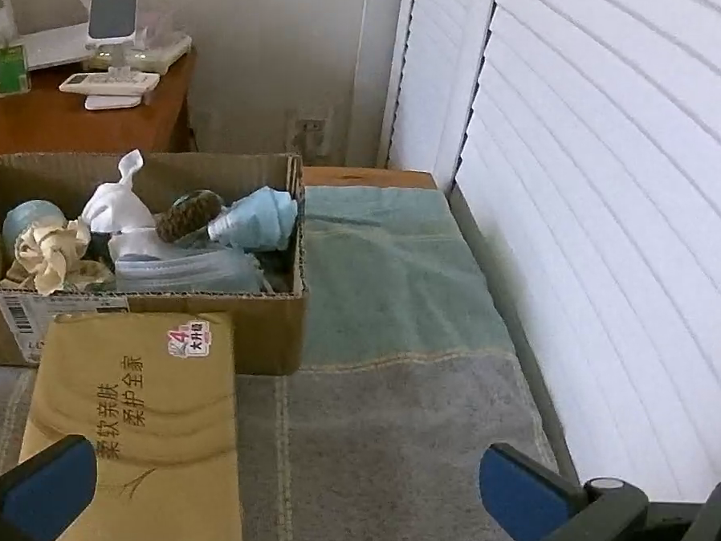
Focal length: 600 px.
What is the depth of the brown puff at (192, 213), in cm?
35.3
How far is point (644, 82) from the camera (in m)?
0.244
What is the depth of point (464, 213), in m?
0.516
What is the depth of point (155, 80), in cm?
71.1
